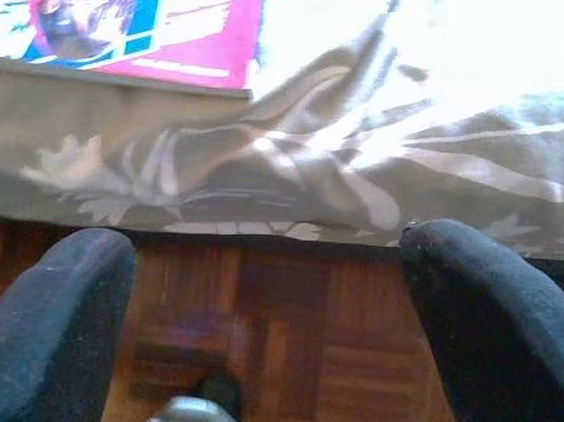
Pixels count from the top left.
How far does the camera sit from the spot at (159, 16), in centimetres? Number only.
29.7
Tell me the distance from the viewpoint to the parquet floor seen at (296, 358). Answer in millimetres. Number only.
711
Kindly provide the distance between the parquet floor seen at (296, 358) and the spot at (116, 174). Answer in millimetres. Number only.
460
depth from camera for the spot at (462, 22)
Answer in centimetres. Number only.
33.1
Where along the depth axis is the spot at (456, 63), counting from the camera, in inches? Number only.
13.1
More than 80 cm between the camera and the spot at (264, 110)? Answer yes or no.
no
